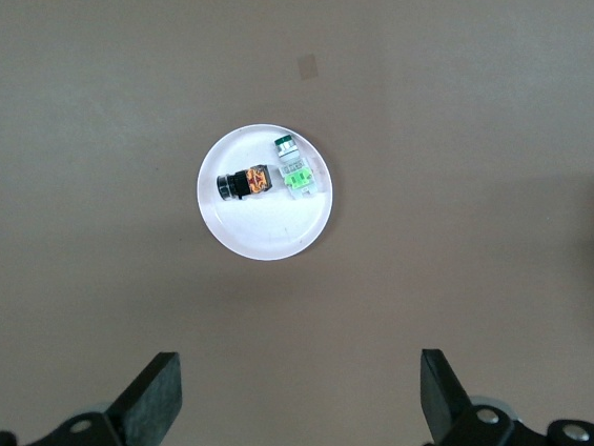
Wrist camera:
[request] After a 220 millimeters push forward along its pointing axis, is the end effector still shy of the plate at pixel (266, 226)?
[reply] yes
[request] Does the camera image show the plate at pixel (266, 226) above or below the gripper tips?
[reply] above
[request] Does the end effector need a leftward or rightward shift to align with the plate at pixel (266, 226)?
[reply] left
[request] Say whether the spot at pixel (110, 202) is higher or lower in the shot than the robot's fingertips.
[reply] higher
